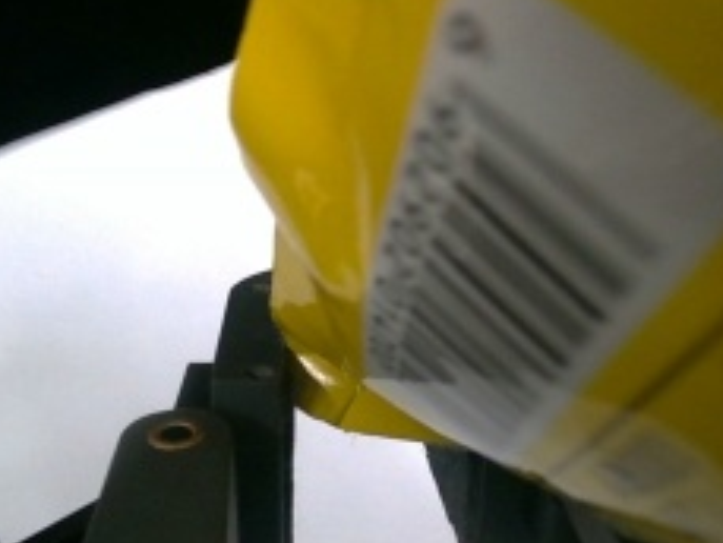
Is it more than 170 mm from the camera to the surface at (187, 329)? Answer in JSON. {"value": true}
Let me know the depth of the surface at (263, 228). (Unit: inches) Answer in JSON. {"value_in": 11.8}
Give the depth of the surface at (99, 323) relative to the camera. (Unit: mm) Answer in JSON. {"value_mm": 271}
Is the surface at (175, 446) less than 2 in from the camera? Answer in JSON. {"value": false}
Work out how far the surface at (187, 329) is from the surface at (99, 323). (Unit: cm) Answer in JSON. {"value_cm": 3.9}
